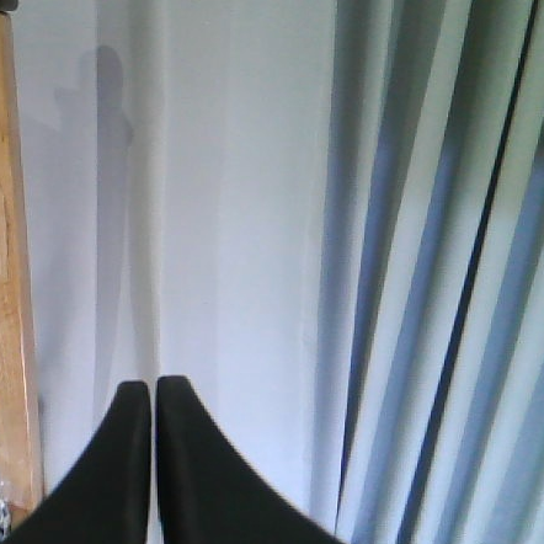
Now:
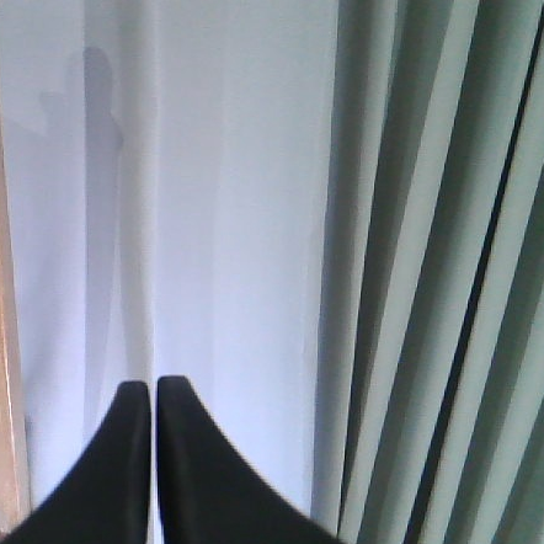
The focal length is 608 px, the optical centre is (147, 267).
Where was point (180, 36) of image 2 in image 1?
[187, 35]
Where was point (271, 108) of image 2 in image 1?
[273, 104]
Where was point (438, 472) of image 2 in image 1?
[434, 456]
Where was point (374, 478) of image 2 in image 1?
[372, 462]
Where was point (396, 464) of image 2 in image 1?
[394, 449]
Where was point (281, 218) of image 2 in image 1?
[282, 209]
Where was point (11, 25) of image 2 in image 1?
[28, 25]
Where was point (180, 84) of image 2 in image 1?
[187, 81]
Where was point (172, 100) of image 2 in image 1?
[180, 96]
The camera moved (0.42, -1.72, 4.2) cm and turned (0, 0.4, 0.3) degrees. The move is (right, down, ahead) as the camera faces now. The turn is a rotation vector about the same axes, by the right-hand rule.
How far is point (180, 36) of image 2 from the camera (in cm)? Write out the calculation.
In image 1: (187, 35)
Lens distortion: small
With the camera's turn undone = (187, 35) rotated by (0, -0.4, -0.3) degrees = (182, 35)
Disparity in x = 182 - 180 = 2 px, too small to triangulate
Estimated depth ~ 70.6 cm
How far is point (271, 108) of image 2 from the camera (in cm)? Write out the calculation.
In image 1: (273, 104)
Lens distortion: small
With the camera's turn undone = (273, 104) rotated by (0, -0.4, -0.3) degrees = (268, 104)
Disparity in y = 104 - 108 = -4 px, too small to triangulate
Estimated depth ~ 73.5 cm
